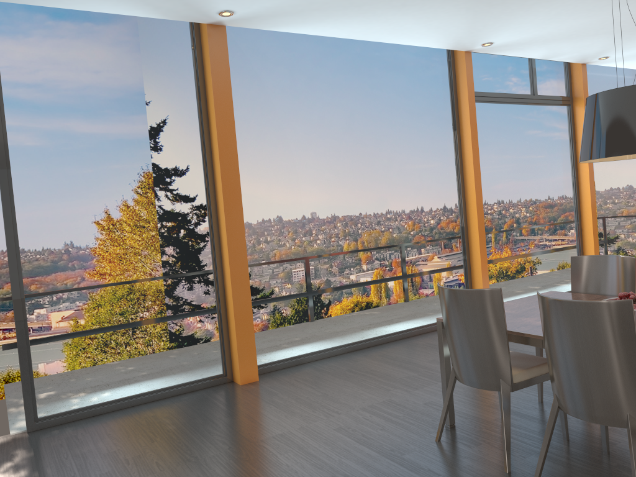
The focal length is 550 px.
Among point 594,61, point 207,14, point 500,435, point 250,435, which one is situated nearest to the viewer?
point 500,435

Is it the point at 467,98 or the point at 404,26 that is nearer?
the point at 404,26

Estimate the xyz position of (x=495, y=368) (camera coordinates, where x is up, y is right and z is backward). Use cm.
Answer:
(-74, 97, -301)

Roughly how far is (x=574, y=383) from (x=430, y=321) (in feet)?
12.2

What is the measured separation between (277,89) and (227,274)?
184cm

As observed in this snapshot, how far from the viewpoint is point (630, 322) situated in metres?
2.36

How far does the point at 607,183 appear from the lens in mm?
8067

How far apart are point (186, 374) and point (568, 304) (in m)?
3.37

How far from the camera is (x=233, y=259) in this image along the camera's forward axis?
482cm

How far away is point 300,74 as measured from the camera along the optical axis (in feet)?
17.8

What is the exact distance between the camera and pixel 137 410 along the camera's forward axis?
14.5ft

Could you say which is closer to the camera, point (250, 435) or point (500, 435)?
point (500, 435)

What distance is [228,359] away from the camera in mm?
4954

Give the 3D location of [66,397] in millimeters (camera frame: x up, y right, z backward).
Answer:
(-1275, -1960, -4296)

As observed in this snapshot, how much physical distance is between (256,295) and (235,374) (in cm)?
73

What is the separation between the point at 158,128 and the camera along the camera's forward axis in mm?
4686

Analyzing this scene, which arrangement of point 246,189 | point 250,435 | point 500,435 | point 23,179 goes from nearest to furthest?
1. point 500,435
2. point 250,435
3. point 23,179
4. point 246,189

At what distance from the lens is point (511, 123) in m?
7.00

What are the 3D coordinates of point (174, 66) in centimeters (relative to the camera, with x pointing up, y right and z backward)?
(144, -124, -477)

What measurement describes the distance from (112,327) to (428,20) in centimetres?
392

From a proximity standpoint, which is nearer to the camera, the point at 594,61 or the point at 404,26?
the point at 404,26

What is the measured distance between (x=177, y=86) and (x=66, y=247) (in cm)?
164

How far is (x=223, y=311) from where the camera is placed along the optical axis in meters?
4.94
